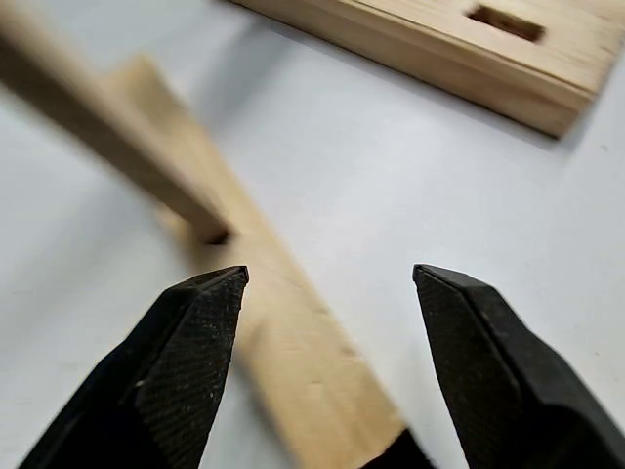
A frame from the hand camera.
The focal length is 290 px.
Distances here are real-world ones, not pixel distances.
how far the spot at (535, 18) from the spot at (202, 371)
8.8 in
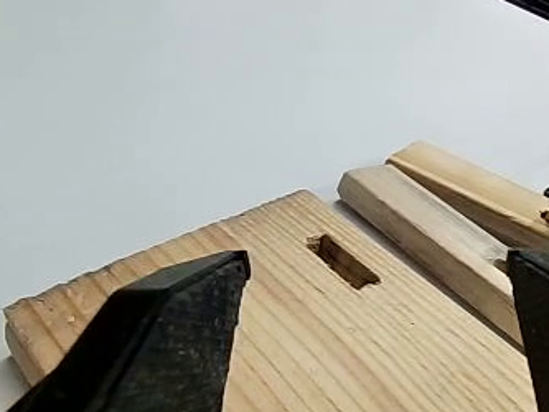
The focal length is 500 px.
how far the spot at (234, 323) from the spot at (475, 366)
4.6 in
